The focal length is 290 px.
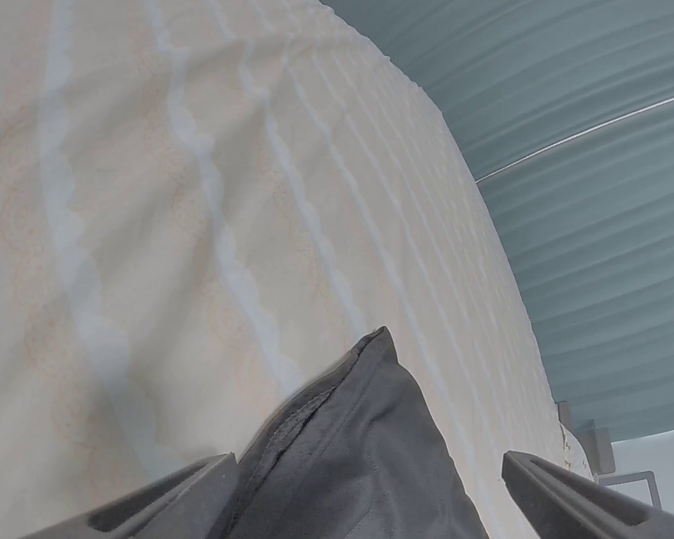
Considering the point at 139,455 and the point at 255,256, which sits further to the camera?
the point at 255,256

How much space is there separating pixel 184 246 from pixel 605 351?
1.760 meters

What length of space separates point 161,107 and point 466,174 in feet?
3.277

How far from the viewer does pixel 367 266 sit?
243 millimetres

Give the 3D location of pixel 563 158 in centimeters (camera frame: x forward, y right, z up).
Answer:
(105.9, 100.2, 55.0)

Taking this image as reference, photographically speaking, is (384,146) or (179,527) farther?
(384,146)

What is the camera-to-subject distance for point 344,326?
0.194 metres

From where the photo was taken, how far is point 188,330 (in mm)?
118

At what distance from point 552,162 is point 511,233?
15.44 inches

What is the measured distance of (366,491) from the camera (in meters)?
0.134

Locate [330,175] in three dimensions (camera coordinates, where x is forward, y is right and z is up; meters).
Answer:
(0.254, -0.007, 0.083)

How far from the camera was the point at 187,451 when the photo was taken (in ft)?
0.313

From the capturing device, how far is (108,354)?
9.1cm

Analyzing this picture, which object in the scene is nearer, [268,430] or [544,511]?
[544,511]

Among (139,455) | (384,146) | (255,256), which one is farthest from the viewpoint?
(384,146)

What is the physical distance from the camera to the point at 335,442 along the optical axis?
5.67 inches

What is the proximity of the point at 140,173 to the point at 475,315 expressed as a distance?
454 millimetres

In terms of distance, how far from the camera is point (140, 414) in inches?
3.53

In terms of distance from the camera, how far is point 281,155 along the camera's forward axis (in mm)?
213

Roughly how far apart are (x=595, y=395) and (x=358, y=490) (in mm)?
1810

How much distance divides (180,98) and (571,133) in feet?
4.959

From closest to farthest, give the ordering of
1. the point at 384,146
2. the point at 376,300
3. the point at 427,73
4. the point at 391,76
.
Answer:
the point at 376,300 → the point at 384,146 → the point at 391,76 → the point at 427,73

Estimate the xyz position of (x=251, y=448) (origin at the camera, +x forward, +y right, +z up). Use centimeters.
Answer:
(11.4, -4.1, -8.0)
